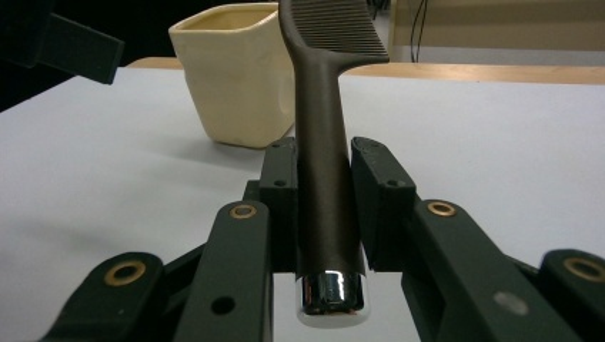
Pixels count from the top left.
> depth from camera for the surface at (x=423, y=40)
1383 millimetres.
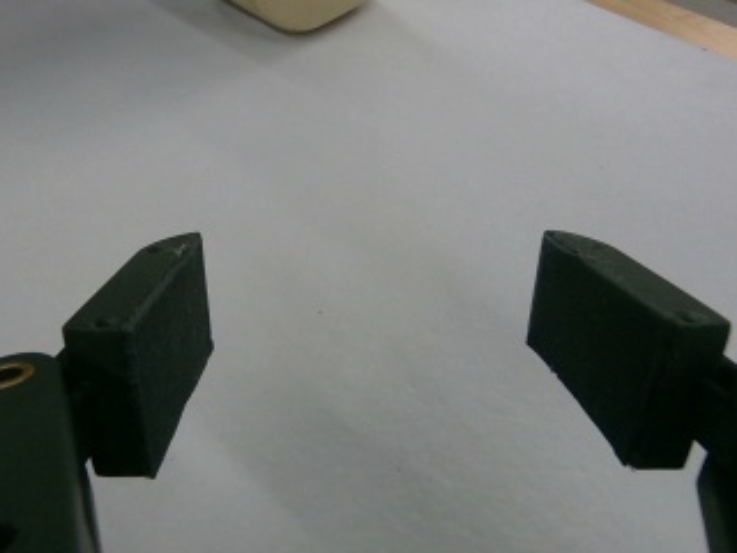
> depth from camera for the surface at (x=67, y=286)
168 millimetres.
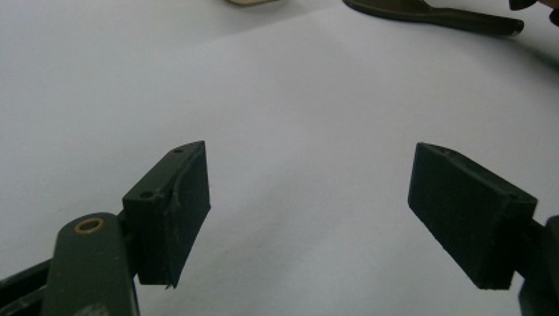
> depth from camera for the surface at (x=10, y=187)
146 millimetres.
